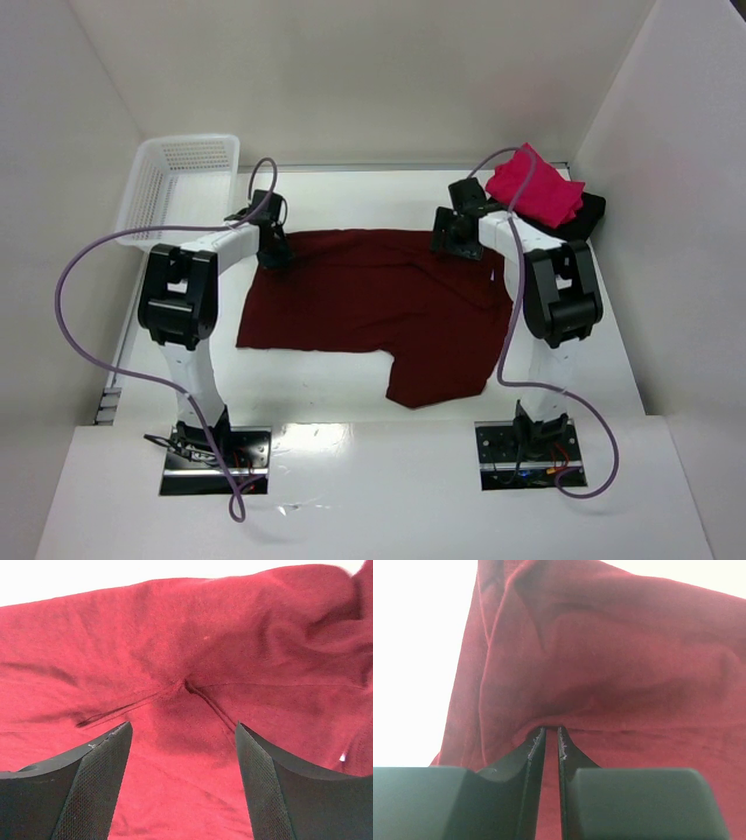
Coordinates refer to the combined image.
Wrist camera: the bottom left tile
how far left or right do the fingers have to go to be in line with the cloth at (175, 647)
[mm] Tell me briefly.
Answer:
My estimate is 6 millimetres left.
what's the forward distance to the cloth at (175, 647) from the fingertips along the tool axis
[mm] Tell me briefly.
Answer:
I'd say 49 millimetres.
